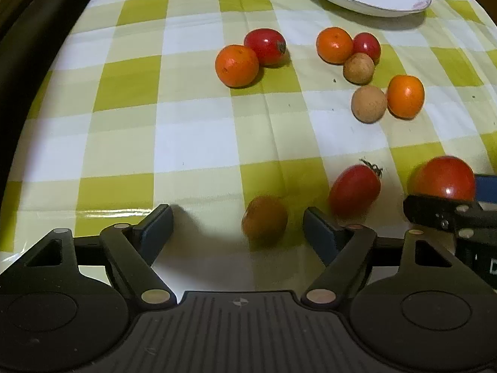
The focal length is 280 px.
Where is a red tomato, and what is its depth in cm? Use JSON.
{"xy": [269, 44], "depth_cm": 20.0}
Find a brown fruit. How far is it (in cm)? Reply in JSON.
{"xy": [264, 219], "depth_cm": 14.7}
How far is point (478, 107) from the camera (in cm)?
20.1
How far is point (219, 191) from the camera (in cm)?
16.8
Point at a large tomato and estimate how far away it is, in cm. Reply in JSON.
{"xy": [446, 177], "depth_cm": 12.8}
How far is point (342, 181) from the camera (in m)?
0.152
